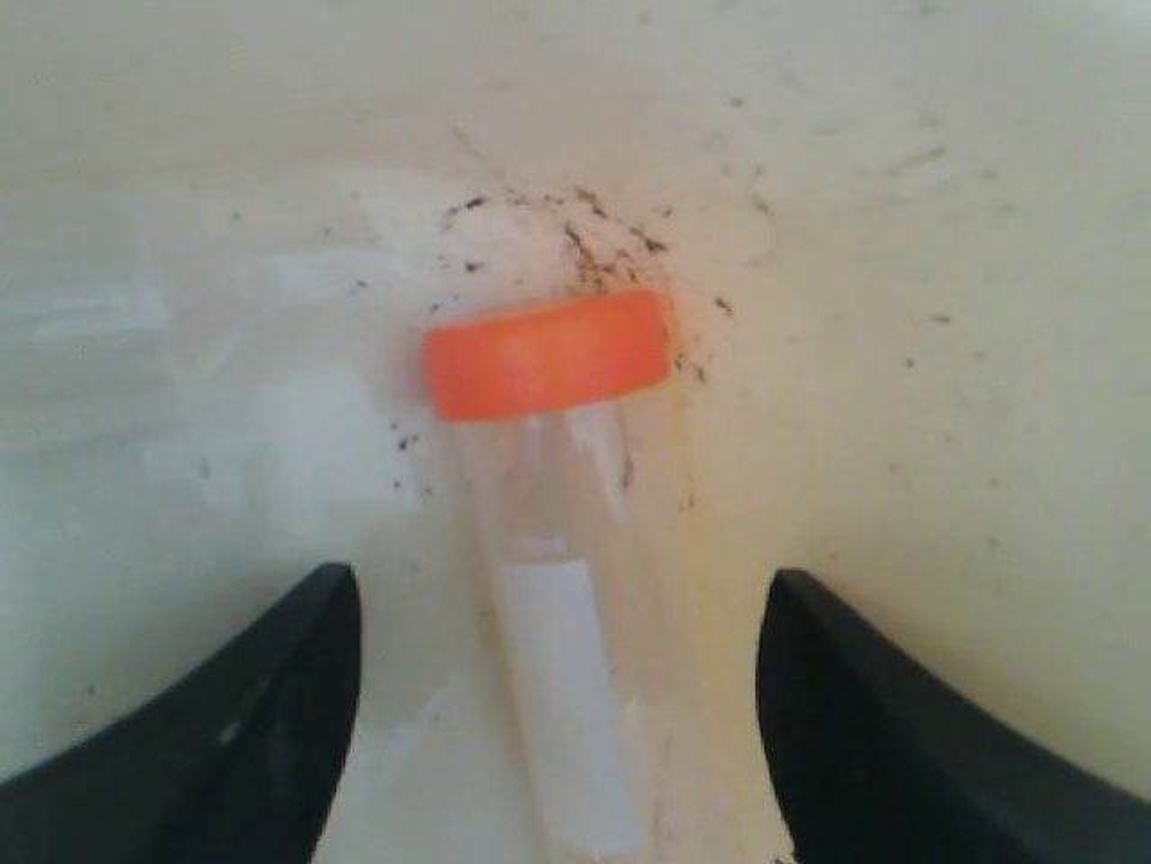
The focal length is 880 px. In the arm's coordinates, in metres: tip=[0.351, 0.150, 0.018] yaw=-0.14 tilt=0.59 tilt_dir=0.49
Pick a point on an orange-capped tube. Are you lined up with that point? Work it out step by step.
Orange-capped tube: pixel (549, 540)
Where the gripper would land: (507, 598)
Offset right in the image ≈ 0.006 m
Offset up in the image ≈ 0.009 m
Image right, in the arm's axes = (cos(yaw), sin(yaw)) = (cos(-0.14), sin(-0.14)) = (0.990, -0.140)
Image up, in the arm's axes = (-sin(yaw), cos(yaw)) = (0.140, 0.990)
Move = offset right * image right + offset up * image up = 0.006 * (0.990, -0.140) + 0.009 * (0.140, 0.990) = (0.007, 0.008) m
New position = tip + move = (0.351, 0.150) + (0.007, 0.008) = (0.358, 0.158) m
Length of the move = sqrt(0.007^2 + 0.008^2) = 0.011 m
Lined up (within 0.02 m)? 0.011 < 0.02, so yes
